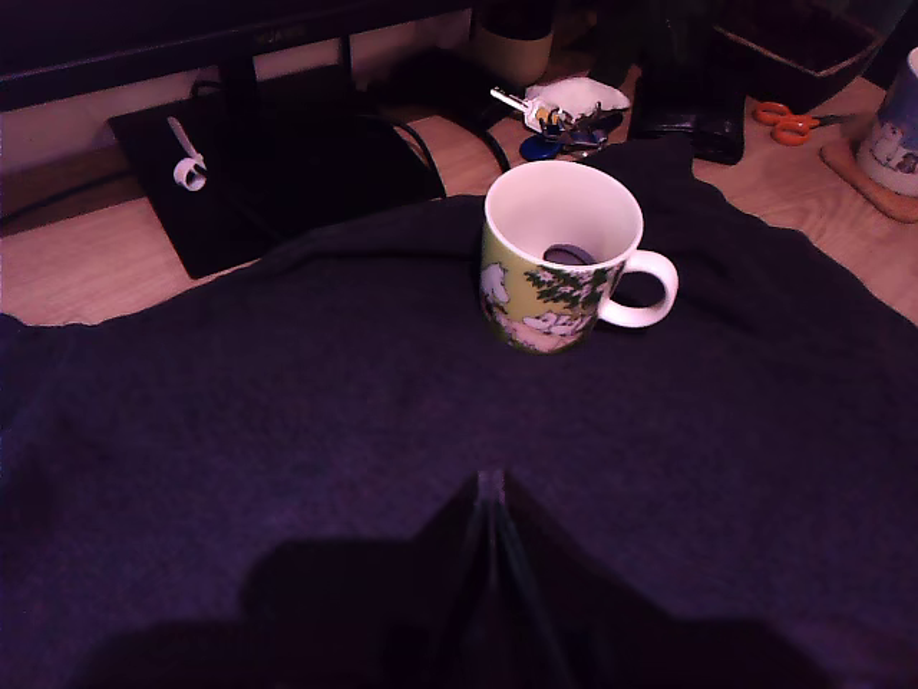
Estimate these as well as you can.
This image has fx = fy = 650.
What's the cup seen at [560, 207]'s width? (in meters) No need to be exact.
0.09 m
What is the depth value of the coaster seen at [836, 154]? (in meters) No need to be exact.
0.52 m
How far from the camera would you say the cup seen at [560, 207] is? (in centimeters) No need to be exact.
37 cm
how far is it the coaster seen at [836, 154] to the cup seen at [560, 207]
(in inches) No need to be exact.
12 in
